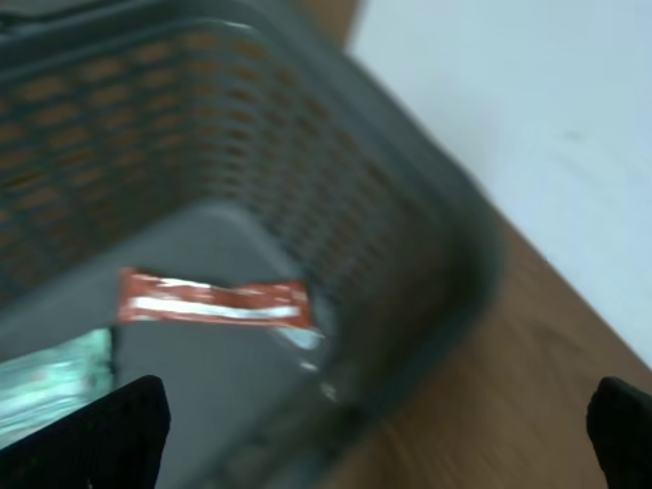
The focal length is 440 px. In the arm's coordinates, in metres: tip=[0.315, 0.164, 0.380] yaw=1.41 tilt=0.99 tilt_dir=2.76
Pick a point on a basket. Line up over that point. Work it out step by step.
Basket: at (173, 141)
Going straight down, the gripper lands at: (250, 462)
Offset right in the image: about -0.108 m
Offset up in the image: about 0.246 m
Image right, in the arm's axes = (cos(yaw), sin(yaw)) = (cos(1.41), sin(1.41)) = (0.160, 0.987)
Image up, in the arm's axes = (-sin(yaw), cos(yaw)) = (-0.987, 0.160)
Move = offset right * image right + offset up * image up = -0.108 * (0.160, 0.987) + 0.246 * (-0.987, 0.160) = (-0.260, -0.067) m
Target = tip + move = (0.315, 0.164) + (-0.260, -0.067) = (0.055, 0.097) m
Length of the move = sqrt((-0.260)^2 + (-0.067)^2) = 0.268 m
Already lined up (within 0.02 m)? 0.268 >= 0.02, so no
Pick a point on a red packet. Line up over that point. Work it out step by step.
Red packet: at (158, 298)
Going straight down, the gripper lands at: (250, 462)
Offset right in the image: about -0.104 m
Offset up in the image: about 0.139 m
Image right, in the arm's axes = (cos(yaw), sin(yaw)) = (cos(1.41), sin(1.41)) = (0.160, 0.987)
Image up, in the arm's axes = (-sin(yaw), cos(yaw)) = (-0.987, 0.160)
Move = offset right * image right + offset up * image up = -0.104 * (0.160, 0.987) + 0.139 * (-0.987, 0.160) = (-0.154, -0.080) m
Target = tip + move = (0.315, 0.164) + (-0.154, -0.080) = (0.161, 0.084) m
Length of the move = sqrt((-0.154)^2 + (-0.080)^2) = 0.174 m
Already lined up (within 0.02 m)? 0.174 >= 0.02, so no
